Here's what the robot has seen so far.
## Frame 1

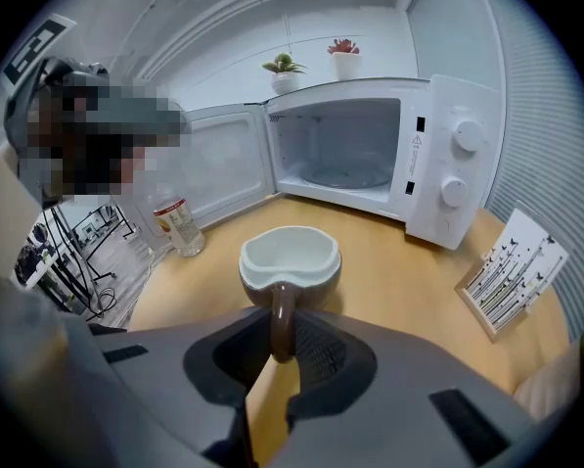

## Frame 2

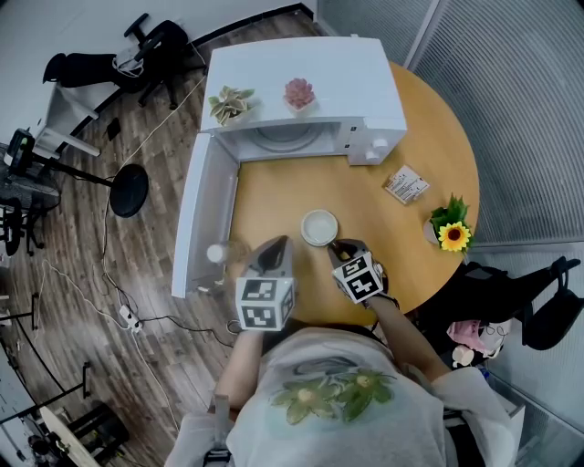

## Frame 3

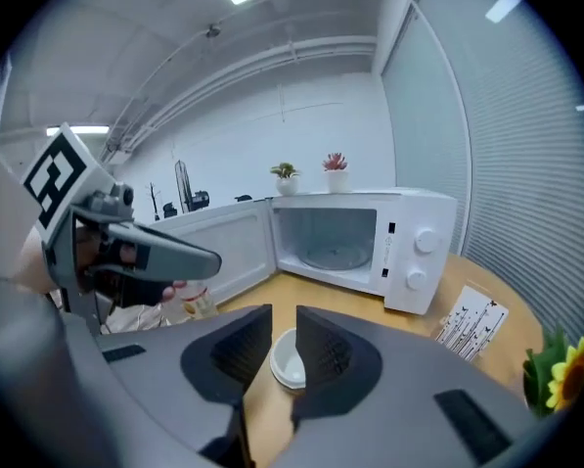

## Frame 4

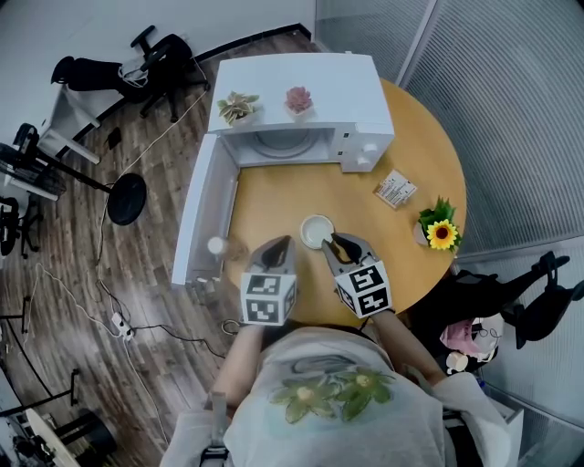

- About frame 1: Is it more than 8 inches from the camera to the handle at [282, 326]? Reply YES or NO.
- NO
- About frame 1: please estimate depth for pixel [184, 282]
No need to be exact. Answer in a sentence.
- It's roughly 8 inches from the lens.
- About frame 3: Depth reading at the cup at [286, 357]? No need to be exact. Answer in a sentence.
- That's 8 inches.
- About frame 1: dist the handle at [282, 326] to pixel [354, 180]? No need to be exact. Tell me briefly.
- roughly 15 inches
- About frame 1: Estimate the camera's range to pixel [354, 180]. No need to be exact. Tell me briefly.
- Depth: 14 inches.
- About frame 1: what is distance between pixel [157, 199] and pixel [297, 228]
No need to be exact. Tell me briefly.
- Best guess: 11 inches.
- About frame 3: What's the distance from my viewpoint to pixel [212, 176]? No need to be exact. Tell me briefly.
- Somewhere near 91 inches.
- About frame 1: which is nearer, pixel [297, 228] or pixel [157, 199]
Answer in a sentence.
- Pixel [297, 228] is the nearer one.
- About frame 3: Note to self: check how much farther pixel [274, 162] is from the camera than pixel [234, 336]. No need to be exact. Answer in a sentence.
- The gap is 77 inches.
